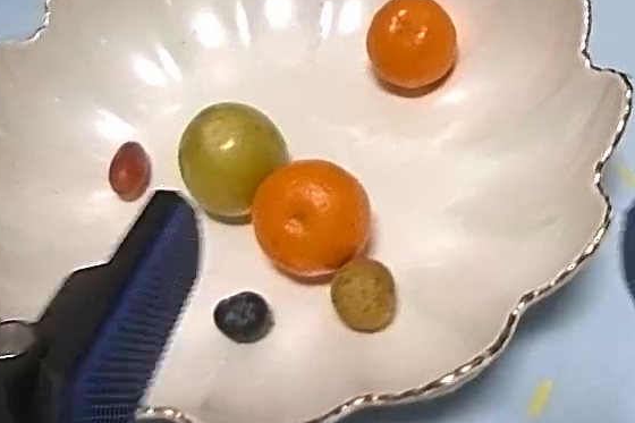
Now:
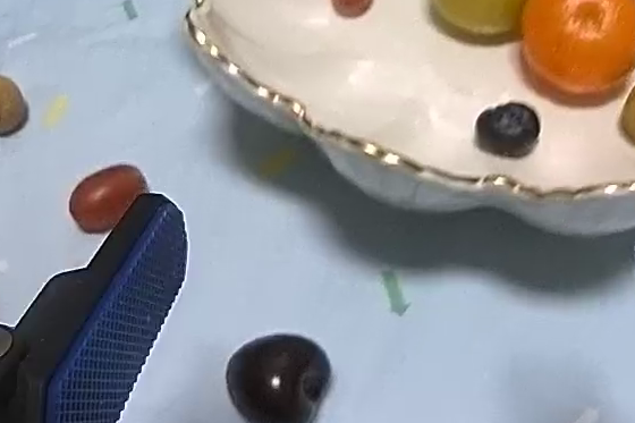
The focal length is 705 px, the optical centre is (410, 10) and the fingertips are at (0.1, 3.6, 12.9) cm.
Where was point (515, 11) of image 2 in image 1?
[251, 199]
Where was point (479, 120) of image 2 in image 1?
[215, 311]
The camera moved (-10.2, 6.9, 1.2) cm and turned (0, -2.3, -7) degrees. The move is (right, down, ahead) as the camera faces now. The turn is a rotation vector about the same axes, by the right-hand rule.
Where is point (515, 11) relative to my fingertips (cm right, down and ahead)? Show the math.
In image 1: (251, 199)
Lens distortion: small
Without the rotation = (251, 199) rotated by (0, 2.3, 7) degrees = (259, 178)
Disparity in x = 259 − 515 = -256 px
Pixels from centre = 259 − 410 = -151 px
Depth = (focal length × move right − pixels from centre × move ahead) / disparity = (705 × (-10.2) − (-151) × 1.2) / (-256) = (-7191 − (-181.2)) / (-256) = -7009.8 / (-256) = 27.4 cm
Right of the camera = (x − centre x) × depth / focal length = (515 − 410) × 27.4 / 705 = 4.1 cm
Down from the camera = (y − centre y) × depth / focal length = (11 − 10) × 27.4 / 705 = 0.0 cm
Offset = (right, down, depth) − fingertips = (4.1, 0.0, 27.4) − (0.1, 3.6, 12.9) = (4.0, -3.6, 14.5) cm
Between the fingers? no
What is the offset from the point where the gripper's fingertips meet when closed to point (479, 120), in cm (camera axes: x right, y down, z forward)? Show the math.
In image 1: (215, 311)
Lens distortion: too large to triangulate
Estimated depth ≈ 23.7 cm
Right of the camera = (x − centre x) × depth / focal length = (479 − 410) × 23.7 / 705 = 2.3 cm
Down from the camera = (y − centre y) × depth / focal length = (120 − 10) × 23.7 / 705 = 3.7 cm
Offset = (right, down, depth) − fingertips = (2.3, 3.7, 23.7) − (0.1, 3.6, 12.9) = (2.2, 0.1, 10.8) cm
Between the fingers? no
